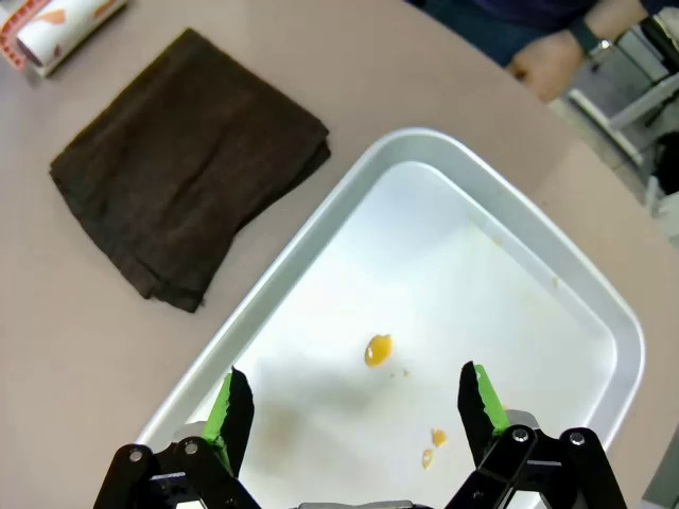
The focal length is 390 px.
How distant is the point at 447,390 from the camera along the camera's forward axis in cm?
25.0

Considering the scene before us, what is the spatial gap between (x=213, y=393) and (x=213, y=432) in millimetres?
145

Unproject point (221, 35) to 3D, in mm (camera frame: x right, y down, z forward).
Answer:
(-100, -187, 268)

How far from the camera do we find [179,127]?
24.3 cm

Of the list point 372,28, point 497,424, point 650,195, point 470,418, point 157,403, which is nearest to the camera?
point 497,424

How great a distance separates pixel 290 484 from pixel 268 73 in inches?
11.62

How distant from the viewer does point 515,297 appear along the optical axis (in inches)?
10.54

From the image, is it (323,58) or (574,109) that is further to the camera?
(574,109)

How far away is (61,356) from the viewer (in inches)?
8.49

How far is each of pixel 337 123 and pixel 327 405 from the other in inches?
7.71

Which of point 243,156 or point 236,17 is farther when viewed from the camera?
point 236,17

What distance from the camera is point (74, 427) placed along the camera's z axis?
20.9cm

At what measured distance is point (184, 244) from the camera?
22.8 centimetres

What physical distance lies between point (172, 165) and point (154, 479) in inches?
8.30

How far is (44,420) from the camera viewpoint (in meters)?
0.20

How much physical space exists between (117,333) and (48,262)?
80mm

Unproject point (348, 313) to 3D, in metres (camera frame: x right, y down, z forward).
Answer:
(0.003, 0.033, 0.249)

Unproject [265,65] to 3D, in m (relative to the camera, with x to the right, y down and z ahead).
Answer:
(-0.060, -0.153, 0.269)

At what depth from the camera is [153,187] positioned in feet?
0.76

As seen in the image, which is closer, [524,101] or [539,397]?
[539,397]

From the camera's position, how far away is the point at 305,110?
0.26 metres

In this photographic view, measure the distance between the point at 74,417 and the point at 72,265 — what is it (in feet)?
0.35

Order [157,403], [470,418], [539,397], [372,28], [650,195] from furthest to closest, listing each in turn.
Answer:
[650,195], [372,28], [539,397], [157,403], [470,418]
